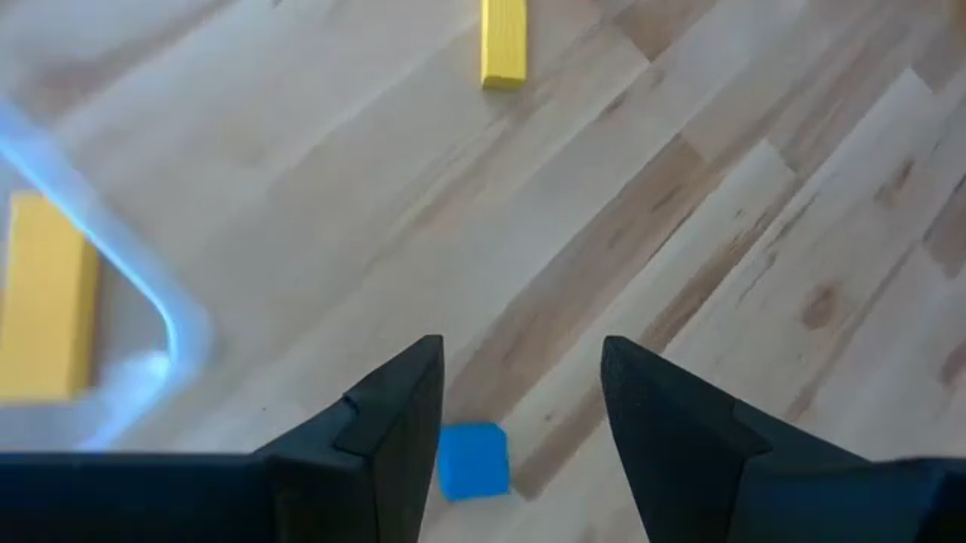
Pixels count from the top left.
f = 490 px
Operator: If this photo were mirrored horizontally, which would appear on the left, the blue cube at pixel <474, 462> or the yellow block at pixel <44, 294>?
Robot: The blue cube.
Operator: If you slide a sheet of paper up over the printed photo from its bottom edge, which of the yellow block at pixel <44, 294> or the blue cube at pixel <474, 462> gets hidden first?
Robot: The blue cube.
Operator: In a pixel editor, which arrow, right or left, would you hold to drag a marker placed on the yellow block at pixel <44, 294> over to the blue cube at pixel <474, 462>?
Robot: Right.
